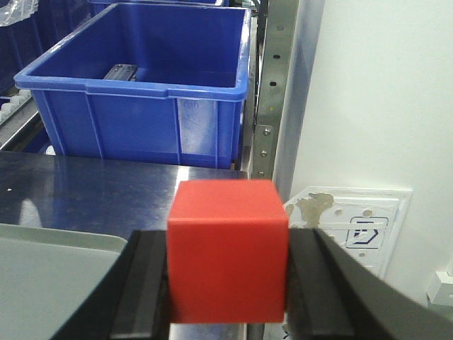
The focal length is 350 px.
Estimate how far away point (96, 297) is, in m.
0.082
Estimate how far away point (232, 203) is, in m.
0.097
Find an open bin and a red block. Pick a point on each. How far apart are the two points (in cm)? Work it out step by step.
Open bin: at (142, 85), depth ≈ 51.1 cm
Red block: at (228, 258), depth ≈ 9.3 cm
Offset across the image ≈ 17.9 cm
Depth offset = 51.1 - 9.3 = 41.8 cm
Straight-line distance = sqrt(offset across the image^2 + depth offset^2) = sqrt(17.9^2 + 41.8^2) = 45.5 cm
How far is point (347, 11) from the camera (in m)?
0.658
